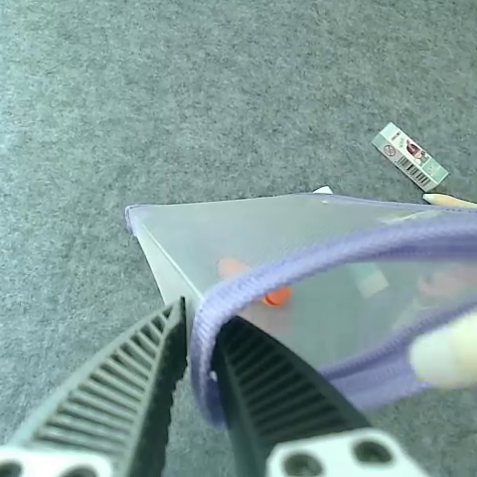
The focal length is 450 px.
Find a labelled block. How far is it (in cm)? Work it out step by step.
Location: (410, 156)
Edges: (381, 131), (438, 184)
Span in pixels = √((438 − 381)² + (184 − 131)²) = 78 px
Actual span ≈ 6.1 cm
Distance = focal length × actual span / span in pixels = 450 × 6.1 / 78 = 35.2 cm
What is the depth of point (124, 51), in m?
0.35
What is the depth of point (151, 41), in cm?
35.5
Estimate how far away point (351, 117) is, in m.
0.36
